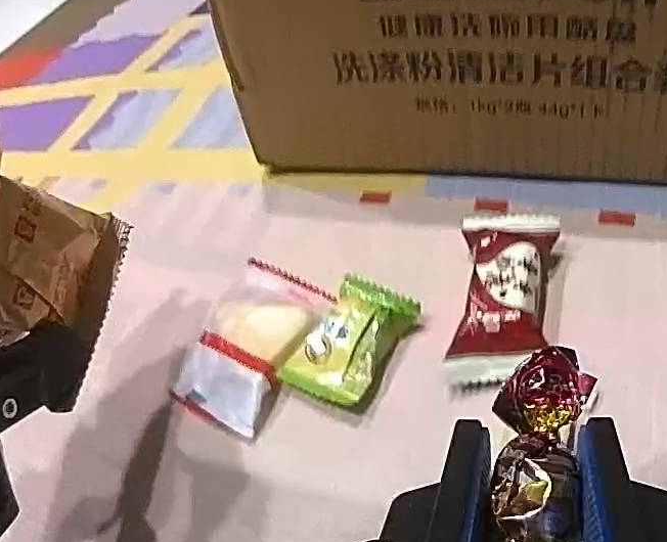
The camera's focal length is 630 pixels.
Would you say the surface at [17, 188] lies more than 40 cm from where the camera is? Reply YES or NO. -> NO
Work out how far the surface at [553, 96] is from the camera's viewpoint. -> 21 cm
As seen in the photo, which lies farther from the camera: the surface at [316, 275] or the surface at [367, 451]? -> The surface at [316, 275]
